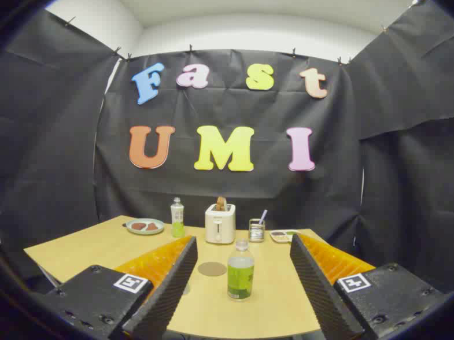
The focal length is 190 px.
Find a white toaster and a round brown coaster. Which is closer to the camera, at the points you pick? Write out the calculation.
White toaster: pixel (220, 224), depth ≈ 75.9 cm
Round brown coaster: pixel (212, 269), depth ≈ 51.0 cm
Comparison: 51.0 < 75.9
Closer to the camera: round brown coaster
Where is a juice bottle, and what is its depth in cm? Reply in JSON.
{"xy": [240, 271], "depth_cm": 33.6}
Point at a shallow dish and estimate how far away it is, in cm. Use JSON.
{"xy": [281, 236], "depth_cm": 83.4}
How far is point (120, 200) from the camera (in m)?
1.021
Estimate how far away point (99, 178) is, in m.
1.001
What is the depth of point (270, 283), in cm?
43.0
